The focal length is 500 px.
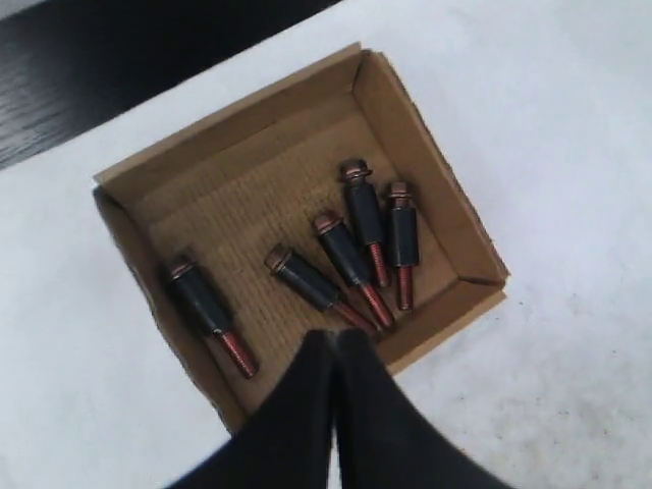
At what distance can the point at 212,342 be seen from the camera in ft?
0.924

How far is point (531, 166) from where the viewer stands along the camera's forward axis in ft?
1.087

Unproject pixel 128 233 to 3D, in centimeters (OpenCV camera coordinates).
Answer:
(-10.2, 0.6, 26.1)

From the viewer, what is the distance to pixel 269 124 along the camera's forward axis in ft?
0.976

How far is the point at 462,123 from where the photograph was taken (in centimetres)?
32.4

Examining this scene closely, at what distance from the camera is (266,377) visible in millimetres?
287

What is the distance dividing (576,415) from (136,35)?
35.2 centimetres

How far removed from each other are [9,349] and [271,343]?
0.447 feet

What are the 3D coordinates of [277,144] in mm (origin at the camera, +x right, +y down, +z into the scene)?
(-29, -47, 299)

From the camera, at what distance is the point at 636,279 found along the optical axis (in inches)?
13.33

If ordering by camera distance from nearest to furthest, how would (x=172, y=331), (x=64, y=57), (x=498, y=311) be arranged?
(x=172, y=331) → (x=64, y=57) → (x=498, y=311)

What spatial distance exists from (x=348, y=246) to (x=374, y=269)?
22 mm

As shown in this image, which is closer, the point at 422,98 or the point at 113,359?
the point at 113,359

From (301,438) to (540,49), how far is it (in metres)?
0.337

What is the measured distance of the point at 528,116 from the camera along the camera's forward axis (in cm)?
33.4

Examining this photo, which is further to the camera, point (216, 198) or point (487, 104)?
point (487, 104)

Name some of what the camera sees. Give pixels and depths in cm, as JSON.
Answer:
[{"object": "white cloth", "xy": [571, 122], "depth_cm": 33.9}, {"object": "cardboard box", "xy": [433, 153], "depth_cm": 27.6}]

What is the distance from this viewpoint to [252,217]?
0.293 m
